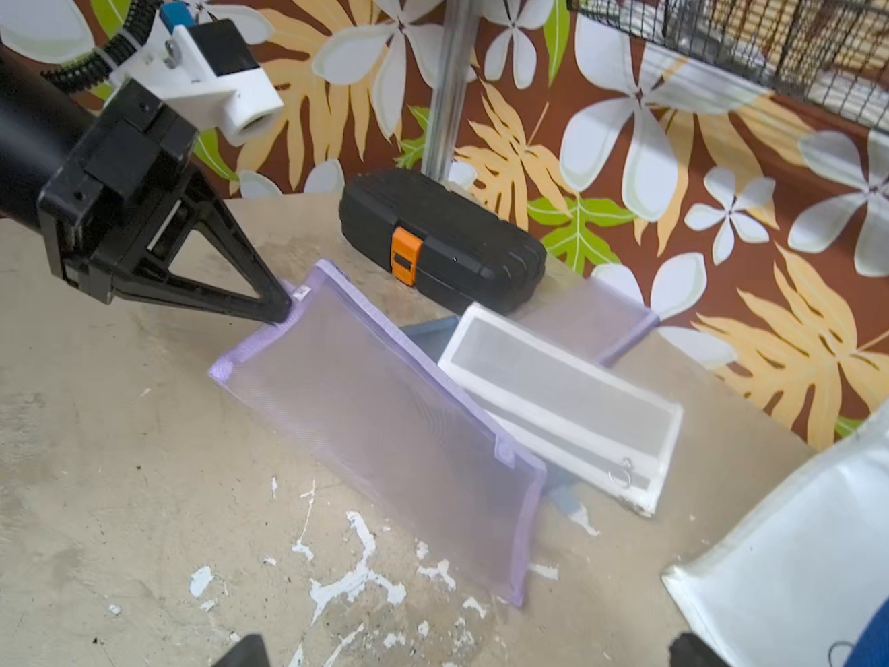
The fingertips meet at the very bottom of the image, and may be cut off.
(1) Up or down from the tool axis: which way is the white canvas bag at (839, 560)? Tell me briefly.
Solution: Go down.
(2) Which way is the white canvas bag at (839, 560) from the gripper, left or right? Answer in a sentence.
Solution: Relative to the end effector, the white canvas bag falls on the right.
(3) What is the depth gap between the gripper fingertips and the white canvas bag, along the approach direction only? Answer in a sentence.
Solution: Projected onto the approach axis, the distance from the fingertips to the white canvas bag comes to 12.3 cm.
